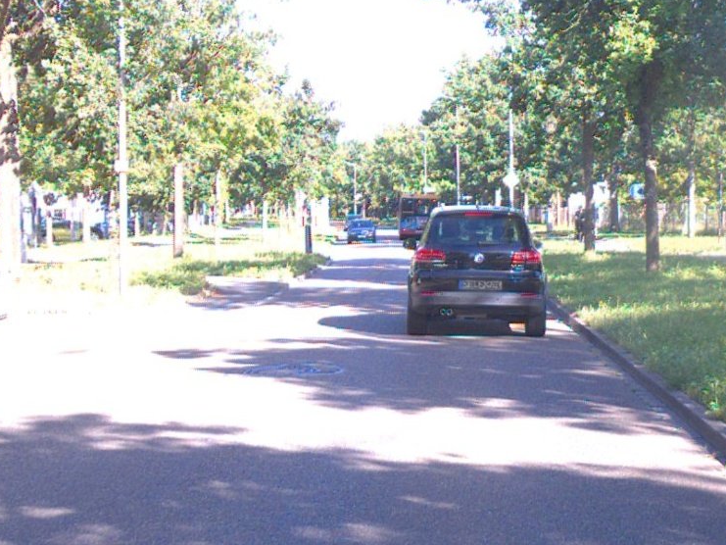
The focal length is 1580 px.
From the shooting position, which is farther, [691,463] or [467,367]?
[467,367]

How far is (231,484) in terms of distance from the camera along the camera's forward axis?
30.7 ft

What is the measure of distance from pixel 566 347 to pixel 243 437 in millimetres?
8471

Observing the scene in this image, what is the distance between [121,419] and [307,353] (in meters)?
5.36

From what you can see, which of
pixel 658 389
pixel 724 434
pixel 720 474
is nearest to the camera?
pixel 720 474

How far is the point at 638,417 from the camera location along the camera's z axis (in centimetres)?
1238

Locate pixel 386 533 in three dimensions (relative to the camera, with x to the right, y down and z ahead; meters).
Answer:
(0.12, 1.23, 7.91)

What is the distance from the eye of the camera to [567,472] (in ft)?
31.6

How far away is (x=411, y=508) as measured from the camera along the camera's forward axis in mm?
8568

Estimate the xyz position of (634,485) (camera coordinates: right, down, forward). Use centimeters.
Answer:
(158, 119, 915)

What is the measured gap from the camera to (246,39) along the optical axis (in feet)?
151

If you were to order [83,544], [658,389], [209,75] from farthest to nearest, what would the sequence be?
[209,75]
[658,389]
[83,544]

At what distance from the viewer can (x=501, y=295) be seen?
19.7m

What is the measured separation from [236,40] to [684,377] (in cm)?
3567

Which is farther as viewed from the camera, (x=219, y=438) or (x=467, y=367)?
(x=467, y=367)

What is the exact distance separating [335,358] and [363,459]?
730 cm

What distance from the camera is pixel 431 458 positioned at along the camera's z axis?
33.8 feet

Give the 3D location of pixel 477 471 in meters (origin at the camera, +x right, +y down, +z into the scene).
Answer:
(0.71, 1.18, 9.82)

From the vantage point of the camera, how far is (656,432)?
11.4 metres

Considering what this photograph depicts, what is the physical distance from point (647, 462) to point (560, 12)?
1057 inches

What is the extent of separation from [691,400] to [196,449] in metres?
4.11

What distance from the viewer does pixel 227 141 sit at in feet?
187

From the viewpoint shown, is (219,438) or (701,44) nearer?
(219,438)
